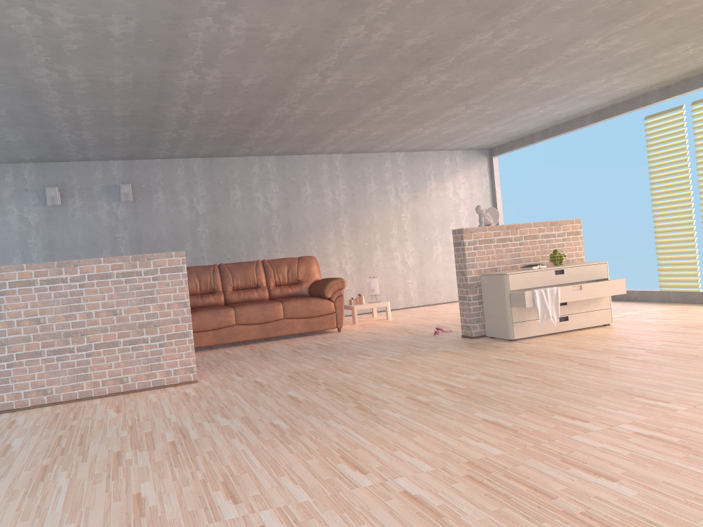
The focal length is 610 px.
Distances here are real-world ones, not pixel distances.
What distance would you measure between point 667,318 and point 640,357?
6.75ft

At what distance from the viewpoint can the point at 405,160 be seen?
31.6 feet

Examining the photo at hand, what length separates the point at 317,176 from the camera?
911 centimetres

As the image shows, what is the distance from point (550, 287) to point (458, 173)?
497 cm

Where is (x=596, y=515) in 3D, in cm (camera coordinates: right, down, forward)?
(76, 79, 190)

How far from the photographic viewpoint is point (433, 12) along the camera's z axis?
409 cm

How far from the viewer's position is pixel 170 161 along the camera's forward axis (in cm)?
836

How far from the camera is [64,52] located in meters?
4.19

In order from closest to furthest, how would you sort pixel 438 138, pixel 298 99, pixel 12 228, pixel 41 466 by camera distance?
pixel 41 466
pixel 298 99
pixel 12 228
pixel 438 138

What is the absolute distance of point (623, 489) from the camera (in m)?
2.07

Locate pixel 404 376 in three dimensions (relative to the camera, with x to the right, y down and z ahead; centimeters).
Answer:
(38, 80, 433)

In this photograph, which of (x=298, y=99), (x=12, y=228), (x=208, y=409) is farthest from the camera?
(x=12, y=228)

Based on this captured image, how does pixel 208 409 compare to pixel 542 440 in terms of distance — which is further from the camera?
pixel 208 409

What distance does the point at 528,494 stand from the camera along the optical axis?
2104 millimetres

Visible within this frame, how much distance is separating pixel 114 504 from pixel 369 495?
101cm

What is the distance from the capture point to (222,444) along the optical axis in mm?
3068

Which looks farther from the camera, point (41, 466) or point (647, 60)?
point (647, 60)

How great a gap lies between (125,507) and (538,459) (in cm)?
162

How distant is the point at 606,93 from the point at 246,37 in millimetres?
4569

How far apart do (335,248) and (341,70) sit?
14.0ft

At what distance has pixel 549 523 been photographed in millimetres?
1872

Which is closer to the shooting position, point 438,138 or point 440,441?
point 440,441

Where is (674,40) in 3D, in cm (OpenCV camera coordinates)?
(278, -191, 523)
